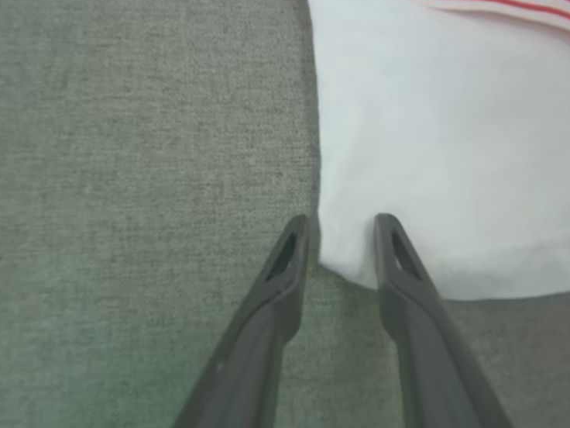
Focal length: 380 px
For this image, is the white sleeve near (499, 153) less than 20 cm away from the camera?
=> Yes.
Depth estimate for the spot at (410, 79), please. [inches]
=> Relative to the camera, the spot at (410, 79) sits at a depth of 4.7 in.
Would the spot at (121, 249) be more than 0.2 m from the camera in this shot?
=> No.
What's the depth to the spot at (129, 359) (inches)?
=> The depth of the spot at (129, 359) is 3.9 in.
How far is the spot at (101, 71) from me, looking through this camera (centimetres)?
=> The distance between the lens and the spot at (101, 71) is 12.3 cm.
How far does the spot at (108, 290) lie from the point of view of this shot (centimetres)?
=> In this image, the depth of the spot at (108, 290) is roughly 10.3 cm.
